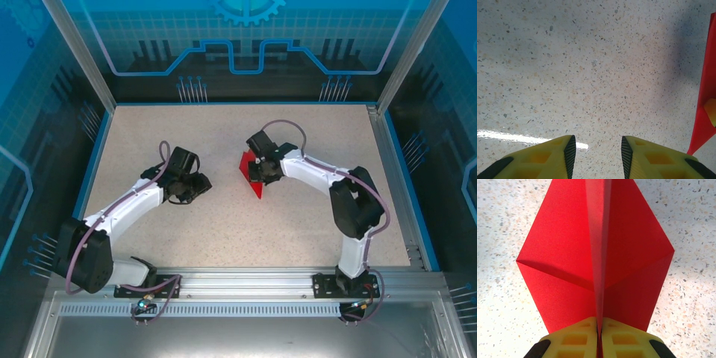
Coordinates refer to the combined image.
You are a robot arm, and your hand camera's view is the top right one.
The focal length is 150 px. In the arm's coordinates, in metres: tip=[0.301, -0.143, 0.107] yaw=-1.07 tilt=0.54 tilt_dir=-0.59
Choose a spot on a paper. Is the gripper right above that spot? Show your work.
Paper: at (704, 97)
Going straight down, the gripper lands at: (560, 100)
Offset right in the picture ≈ 0.174 m
Offset up in the picture ≈ -0.001 m
Picture right, in the arm's axes = (cos(yaw), sin(yaw)) = (cos(-1.07), sin(-1.07)) = (0.480, -0.877)
Picture up, in the arm's axes = (-sin(yaw), cos(yaw)) = (0.877, 0.480)
Move = offset right × picture right + offset up × picture up = 0.174 × (0.480, -0.877) + (-0.001) × (0.877, 0.480) = (0.083, -0.153) m
Target = tip + move = (0.301, -0.143) + (0.083, -0.153) = (0.384, -0.296) m
Distance to move = √(0.083² + (-0.153)²) = 0.174 m
Lined up (within 0.02 m)? 0.174 ≥ 0.02, so no
